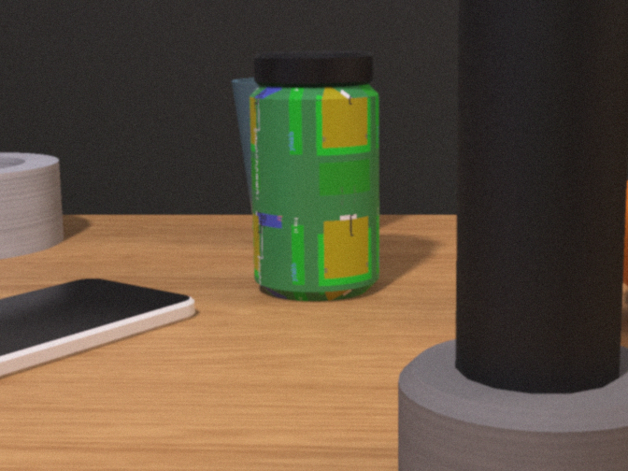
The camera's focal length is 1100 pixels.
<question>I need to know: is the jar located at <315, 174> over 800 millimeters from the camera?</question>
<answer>No.</answer>
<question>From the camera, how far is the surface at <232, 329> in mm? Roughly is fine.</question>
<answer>468 millimeters.</answer>
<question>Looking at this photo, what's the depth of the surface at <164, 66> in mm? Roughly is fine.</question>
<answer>1072 millimeters.</answer>
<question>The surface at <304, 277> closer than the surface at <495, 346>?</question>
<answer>No.</answer>
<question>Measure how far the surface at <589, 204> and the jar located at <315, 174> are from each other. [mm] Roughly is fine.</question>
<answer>235 millimeters.</answer>
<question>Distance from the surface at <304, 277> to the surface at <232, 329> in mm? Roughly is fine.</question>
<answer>52 millimeters.</answer>
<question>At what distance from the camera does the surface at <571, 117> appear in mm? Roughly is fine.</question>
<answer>264 millimeters.</answer>
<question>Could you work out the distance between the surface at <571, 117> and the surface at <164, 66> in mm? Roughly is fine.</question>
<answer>846 millimeters.</answer>
